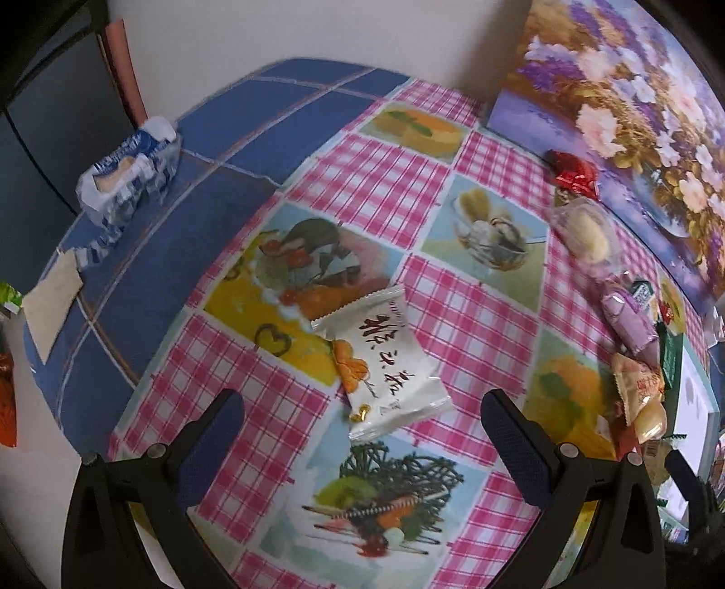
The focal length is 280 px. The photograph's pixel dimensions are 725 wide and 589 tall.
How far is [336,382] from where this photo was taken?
0.576ft

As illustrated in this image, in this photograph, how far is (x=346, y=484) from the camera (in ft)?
0.49

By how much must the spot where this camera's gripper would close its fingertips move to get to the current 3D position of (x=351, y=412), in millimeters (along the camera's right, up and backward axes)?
(-6, -24, -23)

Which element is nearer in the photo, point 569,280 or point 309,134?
point 569,280

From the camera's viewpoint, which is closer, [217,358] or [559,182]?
[217,358]

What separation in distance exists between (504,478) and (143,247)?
369 mm

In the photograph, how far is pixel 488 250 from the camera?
8.77 inches

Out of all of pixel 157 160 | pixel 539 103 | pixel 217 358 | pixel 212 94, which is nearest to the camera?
pixel 217 358

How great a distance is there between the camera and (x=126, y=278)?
0.633ft

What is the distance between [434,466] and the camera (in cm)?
15.7

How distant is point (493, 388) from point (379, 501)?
0.11m

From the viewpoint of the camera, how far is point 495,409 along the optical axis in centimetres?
9.2

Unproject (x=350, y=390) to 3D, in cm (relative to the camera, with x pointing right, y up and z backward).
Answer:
(-0.7, -4.6, -15.6)

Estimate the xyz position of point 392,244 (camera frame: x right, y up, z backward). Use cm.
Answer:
(2.5, 5.3, -21.8)

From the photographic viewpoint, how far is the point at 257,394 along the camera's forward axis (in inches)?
6.63

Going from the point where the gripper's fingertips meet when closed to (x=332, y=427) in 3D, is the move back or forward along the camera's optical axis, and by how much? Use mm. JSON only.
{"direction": "forward", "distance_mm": 34}

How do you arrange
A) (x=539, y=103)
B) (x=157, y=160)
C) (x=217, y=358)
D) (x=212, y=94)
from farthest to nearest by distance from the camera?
(x=212, y=94), (x=539, y=103), (x=157, y=160), (x=217, y=358)

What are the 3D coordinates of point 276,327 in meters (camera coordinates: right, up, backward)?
(-0.059, -0.012, -0.186)

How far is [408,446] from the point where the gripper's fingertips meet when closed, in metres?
0.07

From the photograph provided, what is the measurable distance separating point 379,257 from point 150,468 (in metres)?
0.20

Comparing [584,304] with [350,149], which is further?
[350,149]

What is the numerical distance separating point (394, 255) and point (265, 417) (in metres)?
0.15

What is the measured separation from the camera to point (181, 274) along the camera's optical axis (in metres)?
0.20

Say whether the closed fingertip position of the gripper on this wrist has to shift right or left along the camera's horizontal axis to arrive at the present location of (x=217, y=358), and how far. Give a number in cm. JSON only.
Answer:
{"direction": "left", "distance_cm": 10.1}

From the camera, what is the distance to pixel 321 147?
0.26 m

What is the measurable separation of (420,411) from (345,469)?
2.35 inches

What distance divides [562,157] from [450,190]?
0.667 feet
